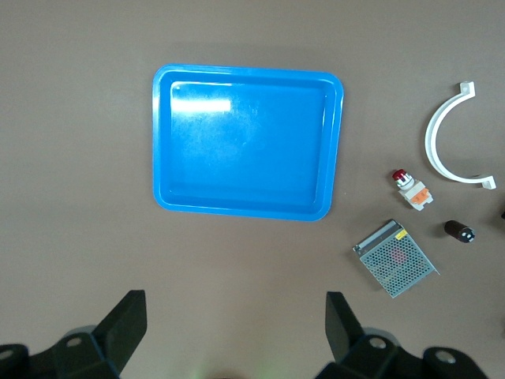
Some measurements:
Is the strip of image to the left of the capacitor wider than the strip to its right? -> yes
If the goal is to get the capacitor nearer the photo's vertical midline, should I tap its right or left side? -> right
